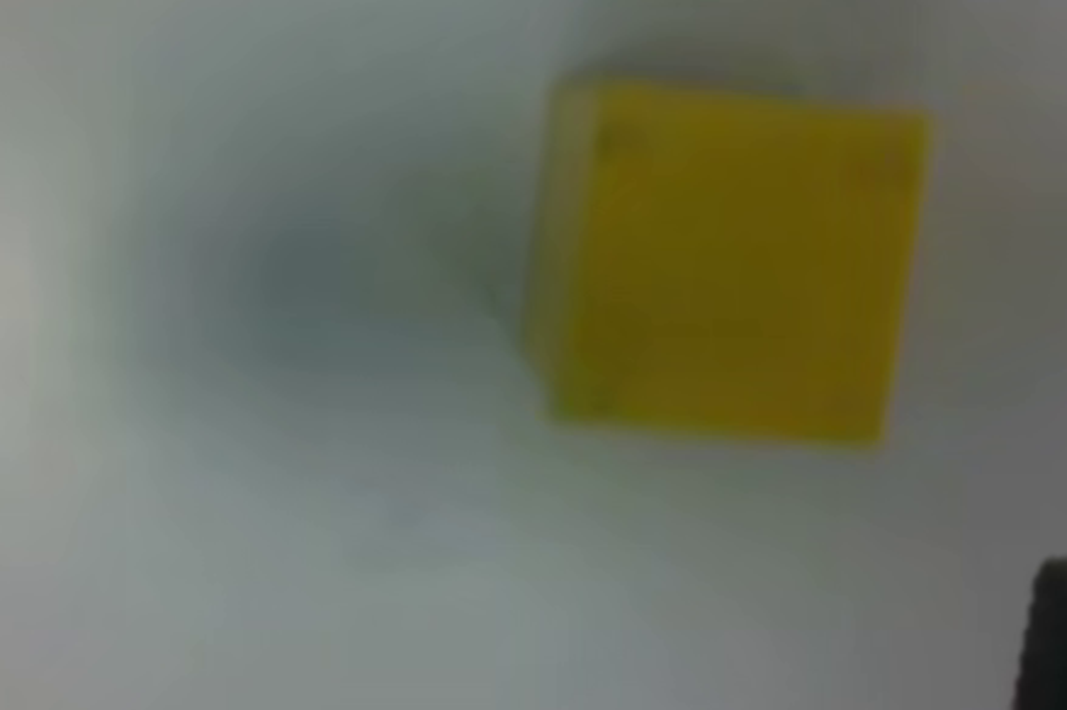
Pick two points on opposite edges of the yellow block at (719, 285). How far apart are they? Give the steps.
True size ≈ 4.0 cm
Edges: (702, 431), (743, 96)
Size in the image = √((743 − 702)² + (431 − 96)²) = 337 px
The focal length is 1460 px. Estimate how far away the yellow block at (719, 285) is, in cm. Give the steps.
Distance from the camera = focal length × true size ÷ size in the image = 1460 × 4.0 ÷ 337 = 17.3 cm
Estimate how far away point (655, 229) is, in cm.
17.2
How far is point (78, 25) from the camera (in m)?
0.205
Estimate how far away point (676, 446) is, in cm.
20.8
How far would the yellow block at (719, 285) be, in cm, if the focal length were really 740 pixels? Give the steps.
Distance from the camera = focal length × true size ÷ size in the image = 740 × 4.0 ÷ 337 = 8.8 cm
